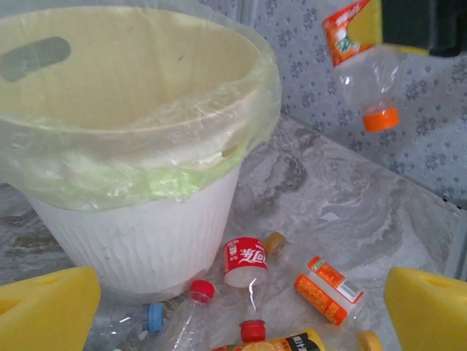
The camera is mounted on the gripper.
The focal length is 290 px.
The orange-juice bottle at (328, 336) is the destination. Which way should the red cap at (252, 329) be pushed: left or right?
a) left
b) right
b
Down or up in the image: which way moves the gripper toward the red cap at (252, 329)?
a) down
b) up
a
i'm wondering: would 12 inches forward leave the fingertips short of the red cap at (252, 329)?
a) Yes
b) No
b
